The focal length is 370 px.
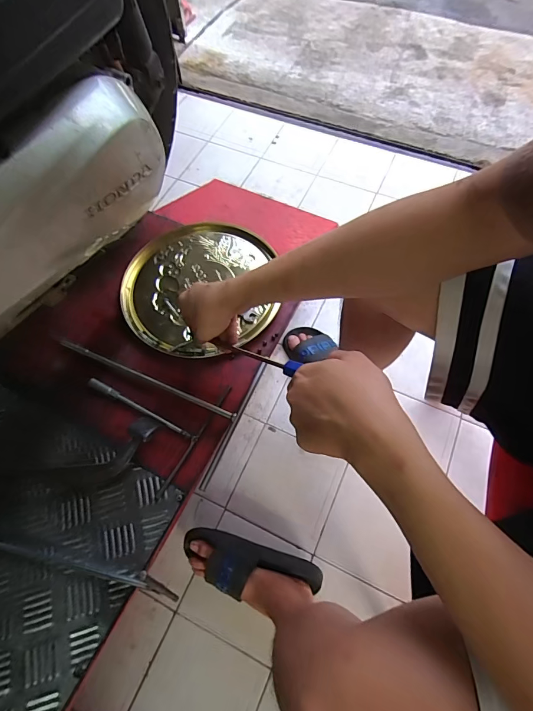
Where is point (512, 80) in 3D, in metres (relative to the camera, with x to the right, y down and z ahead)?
(0.976, -1.091, 1.469)

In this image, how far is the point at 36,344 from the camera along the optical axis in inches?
22.50

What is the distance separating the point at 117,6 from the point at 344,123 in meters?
1.24

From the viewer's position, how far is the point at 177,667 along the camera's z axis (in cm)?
67.2

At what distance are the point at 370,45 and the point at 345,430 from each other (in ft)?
6.45

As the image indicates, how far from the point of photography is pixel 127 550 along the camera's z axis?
0.45 m

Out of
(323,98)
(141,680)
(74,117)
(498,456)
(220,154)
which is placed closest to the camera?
(74,117)

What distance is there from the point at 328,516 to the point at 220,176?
3.469ft

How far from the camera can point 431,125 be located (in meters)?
1.35

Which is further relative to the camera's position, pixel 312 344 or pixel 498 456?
pixel 312 344

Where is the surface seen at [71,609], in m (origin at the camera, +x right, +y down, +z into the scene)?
(-0.227, 0.296, 0.431)

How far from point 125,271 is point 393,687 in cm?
62.5

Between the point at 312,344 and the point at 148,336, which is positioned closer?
the point at 148,336

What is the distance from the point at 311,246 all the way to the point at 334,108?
4.457 feet

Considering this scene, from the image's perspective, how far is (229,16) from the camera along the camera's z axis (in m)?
1.73

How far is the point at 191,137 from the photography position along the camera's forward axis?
1.26 metres

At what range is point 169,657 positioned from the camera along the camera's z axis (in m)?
0.68

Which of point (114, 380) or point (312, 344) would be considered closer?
point (114, 380)

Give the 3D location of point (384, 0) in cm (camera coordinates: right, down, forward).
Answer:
(62.3, -187.8, 196.1)

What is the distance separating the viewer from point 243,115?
52.43 inches

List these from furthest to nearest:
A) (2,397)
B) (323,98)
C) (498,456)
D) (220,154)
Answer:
(323,98), (220,154), (2,397), (498,456)

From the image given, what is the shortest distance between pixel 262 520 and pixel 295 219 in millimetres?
796

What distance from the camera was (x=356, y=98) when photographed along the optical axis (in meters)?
1.43
